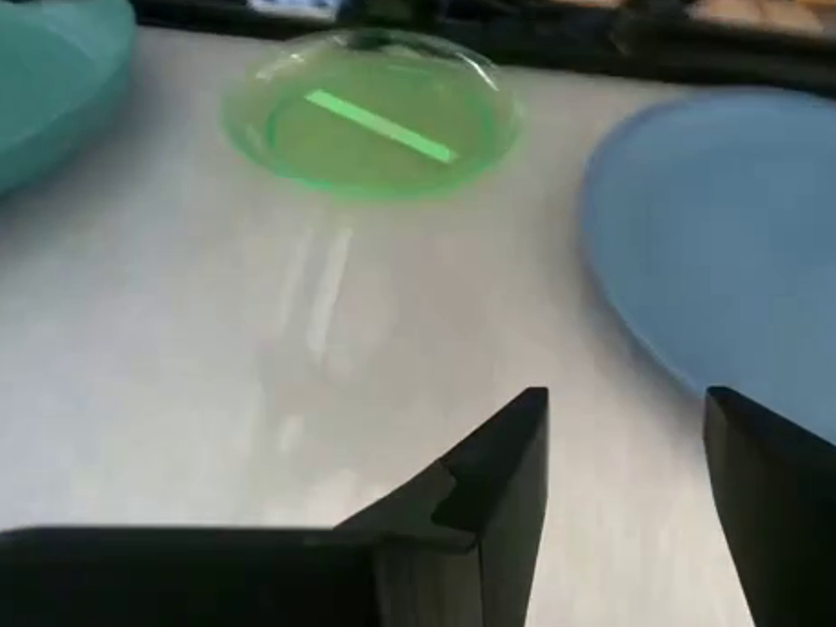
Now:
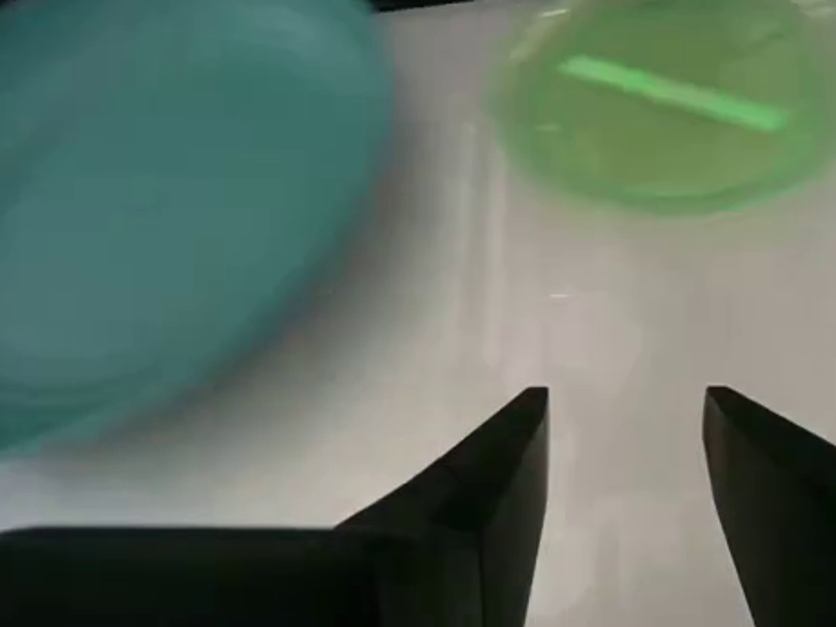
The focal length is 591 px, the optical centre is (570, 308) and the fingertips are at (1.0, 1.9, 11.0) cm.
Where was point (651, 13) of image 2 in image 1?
[379, 75]
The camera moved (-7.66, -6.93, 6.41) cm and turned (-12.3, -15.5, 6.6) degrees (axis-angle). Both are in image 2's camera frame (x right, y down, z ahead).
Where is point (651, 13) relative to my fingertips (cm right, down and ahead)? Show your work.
Match in image 1: (379, 75)
Lens distortion: small
Without the rotation = (379, 75) rotated by (12.3, 15.5, -6.6) degrees = (500, -52)
Disparity in x = 500 − 651 = -151 px
Pixels from centre = 500 − 570 = -70 px
Depth = (focal length × move right − pixels from centre × move ahead) / disparity = (591 × (-7.66) − (-70) × 6.41) / (-151) = (-4527.06 − (-448.7)) / (-151) = -4078.36 / (-151) = 27.0 cm
Right of the camera = (x − centre x) × depth / focal length = (651 − 570) × 27.0 / 591 = 3.7 cm
Down from the camera = (y − centre y) × depth / focal length = (13 − 308) × 27.0 / 591 = -13.5 cm
Offset = (right, down, depth) − fingertips = (3.7, -13.5, 27.0) − (1.0, 1.9, 11.0) = (2.7, -15.4, 16.0) cm
If I closed now, would that point be between the fingertips? no
